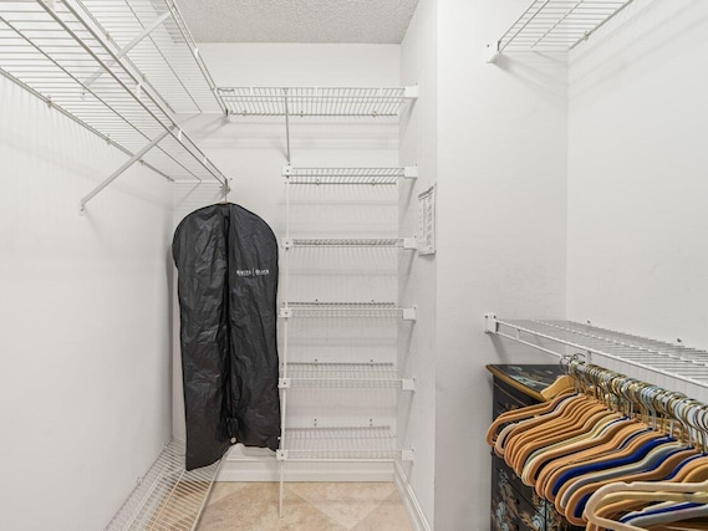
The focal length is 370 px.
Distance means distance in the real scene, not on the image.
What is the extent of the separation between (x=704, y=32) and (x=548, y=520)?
4.93 feet

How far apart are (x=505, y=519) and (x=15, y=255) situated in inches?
74.2

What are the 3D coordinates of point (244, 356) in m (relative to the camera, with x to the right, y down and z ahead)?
(-0.64, 0.53, 2.13)

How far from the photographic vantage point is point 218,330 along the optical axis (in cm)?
209

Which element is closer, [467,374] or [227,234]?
[467,374]

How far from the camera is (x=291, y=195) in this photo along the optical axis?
2340 millimetres

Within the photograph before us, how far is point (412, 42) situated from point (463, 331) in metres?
1.60

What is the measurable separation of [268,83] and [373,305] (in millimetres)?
1546

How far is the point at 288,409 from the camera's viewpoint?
232cm

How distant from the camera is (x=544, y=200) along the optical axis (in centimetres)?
168

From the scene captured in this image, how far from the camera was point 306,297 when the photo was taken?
92.5 inches

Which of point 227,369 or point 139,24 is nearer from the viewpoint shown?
point 139,24

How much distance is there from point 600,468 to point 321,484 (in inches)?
72.6

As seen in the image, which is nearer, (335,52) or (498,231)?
(498,231)

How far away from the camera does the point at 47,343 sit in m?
1.12

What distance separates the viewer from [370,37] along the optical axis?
2.29m

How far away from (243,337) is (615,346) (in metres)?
1.75

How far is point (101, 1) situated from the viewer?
1.41 metres

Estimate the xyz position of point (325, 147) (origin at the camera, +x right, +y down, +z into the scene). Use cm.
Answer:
(-18, -75, 234)

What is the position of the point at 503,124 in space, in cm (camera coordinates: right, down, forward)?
(66, -62, 167)

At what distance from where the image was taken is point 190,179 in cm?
230
